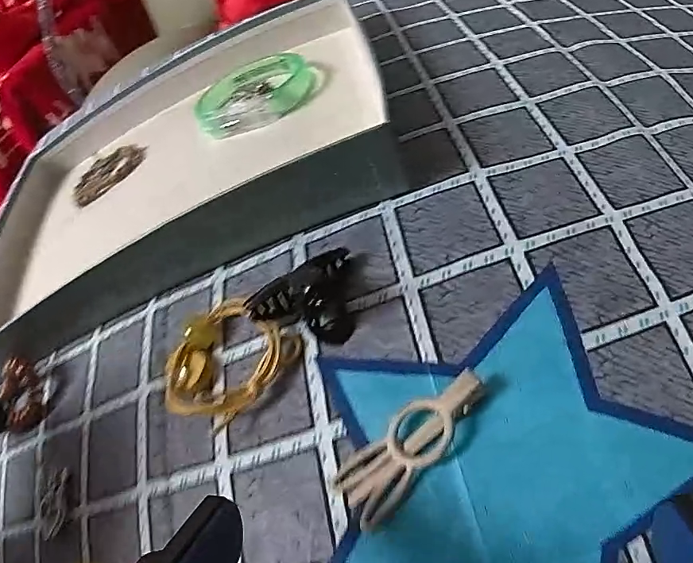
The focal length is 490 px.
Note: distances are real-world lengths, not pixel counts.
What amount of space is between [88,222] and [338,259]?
20.6 cm

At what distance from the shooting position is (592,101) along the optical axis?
0.658 feet

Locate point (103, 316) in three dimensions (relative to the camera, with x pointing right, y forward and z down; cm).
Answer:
(-12.2, 22.2, 1.2)

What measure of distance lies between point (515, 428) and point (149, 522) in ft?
0.439

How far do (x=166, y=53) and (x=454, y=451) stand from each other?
31.74 inches

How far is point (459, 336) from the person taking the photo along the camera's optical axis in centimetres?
15.3

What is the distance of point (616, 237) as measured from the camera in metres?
0.153

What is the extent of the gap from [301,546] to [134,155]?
28.5 cm

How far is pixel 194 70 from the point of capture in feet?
1.109

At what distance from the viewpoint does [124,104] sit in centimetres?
34.6

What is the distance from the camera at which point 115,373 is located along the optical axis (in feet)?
0.670

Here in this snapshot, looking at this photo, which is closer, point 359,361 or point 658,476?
point 658,476

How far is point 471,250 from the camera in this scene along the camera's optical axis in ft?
0.560

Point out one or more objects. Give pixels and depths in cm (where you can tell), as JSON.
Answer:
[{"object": "beige hair clip", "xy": [412, 448], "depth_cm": 13.4}, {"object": "tray", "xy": [181, 202]}]

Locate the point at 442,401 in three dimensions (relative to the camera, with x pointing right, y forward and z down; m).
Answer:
(0.027, 0.134, 0.034)

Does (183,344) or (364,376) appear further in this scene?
(183,344)

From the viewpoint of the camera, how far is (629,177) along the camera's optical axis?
0.547 ft

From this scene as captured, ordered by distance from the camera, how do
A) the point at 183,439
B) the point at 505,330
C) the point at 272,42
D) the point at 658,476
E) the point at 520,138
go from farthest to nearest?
1. the point at 272,42
2. the point at 520,138
3. the point at 183,439
4. the point at 505,330
5. the point at 658,476
